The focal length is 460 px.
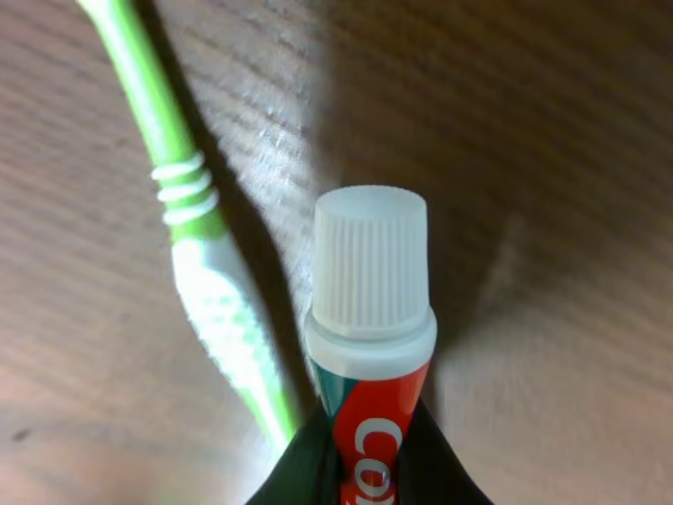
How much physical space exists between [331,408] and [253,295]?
3.0 centimetres

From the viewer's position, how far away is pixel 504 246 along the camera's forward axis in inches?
3.20

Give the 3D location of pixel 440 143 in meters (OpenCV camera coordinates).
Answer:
(0.017, -0.018, 0.073)

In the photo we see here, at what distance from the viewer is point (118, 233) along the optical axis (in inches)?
3.74

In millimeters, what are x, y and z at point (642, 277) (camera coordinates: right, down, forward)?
(56, 4, 80)

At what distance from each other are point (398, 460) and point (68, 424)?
0.114 m

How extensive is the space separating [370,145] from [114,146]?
47 mm

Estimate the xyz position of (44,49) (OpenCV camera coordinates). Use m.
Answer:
(-0.048, -0.033, 0.077)

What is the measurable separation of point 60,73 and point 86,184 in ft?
0.068

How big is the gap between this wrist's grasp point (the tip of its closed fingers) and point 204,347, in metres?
0.039

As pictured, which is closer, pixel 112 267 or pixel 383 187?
pixel 383 187

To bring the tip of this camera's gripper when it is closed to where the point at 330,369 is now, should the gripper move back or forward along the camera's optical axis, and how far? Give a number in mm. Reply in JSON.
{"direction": "back", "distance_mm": 27}

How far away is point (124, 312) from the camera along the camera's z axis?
10.8cm

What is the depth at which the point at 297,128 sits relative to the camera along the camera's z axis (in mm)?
76

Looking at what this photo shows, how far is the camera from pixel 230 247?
3.41 inches

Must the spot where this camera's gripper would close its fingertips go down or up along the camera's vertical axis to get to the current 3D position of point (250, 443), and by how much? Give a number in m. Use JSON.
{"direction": "down", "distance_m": 0.020}

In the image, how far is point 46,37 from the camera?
0.076 meters

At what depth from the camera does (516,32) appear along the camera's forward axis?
63mm

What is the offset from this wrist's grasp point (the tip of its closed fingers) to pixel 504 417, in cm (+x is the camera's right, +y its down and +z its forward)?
(3.6, 0.5, 1.0)

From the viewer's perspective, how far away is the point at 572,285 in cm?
8.3

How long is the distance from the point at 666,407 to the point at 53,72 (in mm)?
137

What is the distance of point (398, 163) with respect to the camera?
7.6 centimetres

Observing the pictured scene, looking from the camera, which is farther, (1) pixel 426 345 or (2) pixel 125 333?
(2) pixel 125 333

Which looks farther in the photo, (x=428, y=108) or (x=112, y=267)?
(x=112, y=267)

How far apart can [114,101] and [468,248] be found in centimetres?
6.7
